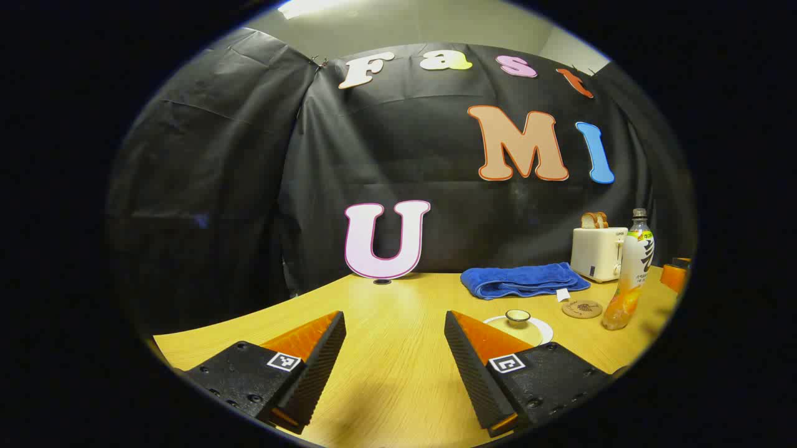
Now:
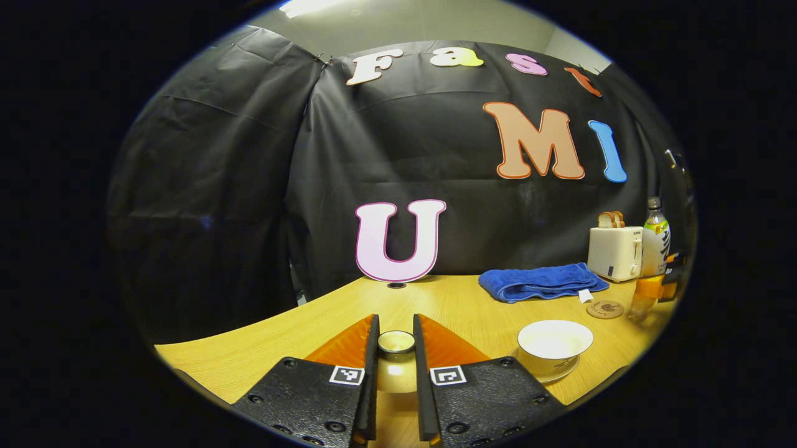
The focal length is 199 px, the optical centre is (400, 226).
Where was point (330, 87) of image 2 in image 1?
[323, 90]
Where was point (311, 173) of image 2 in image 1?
[303, 175]
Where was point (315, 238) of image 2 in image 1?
[307, 237]
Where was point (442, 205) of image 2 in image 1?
[426, 206]
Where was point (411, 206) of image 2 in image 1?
[397, 207]
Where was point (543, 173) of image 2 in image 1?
[525, 175]
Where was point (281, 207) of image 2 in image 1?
[275, 207]
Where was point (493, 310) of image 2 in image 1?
[470, 306]
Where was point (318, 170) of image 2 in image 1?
[310, 171]
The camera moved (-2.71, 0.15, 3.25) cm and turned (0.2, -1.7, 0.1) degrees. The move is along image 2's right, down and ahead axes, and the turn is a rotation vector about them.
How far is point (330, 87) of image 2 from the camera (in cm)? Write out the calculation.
In image 1: (323, 90)
Lens distortion: too large to triangulate
Estimated depth: about 82.5 cm
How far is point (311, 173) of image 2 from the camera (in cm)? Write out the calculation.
In image 1: (303, 175)
Lens distortion: too large to triangulate
Estimated depth: about 79.7 cm
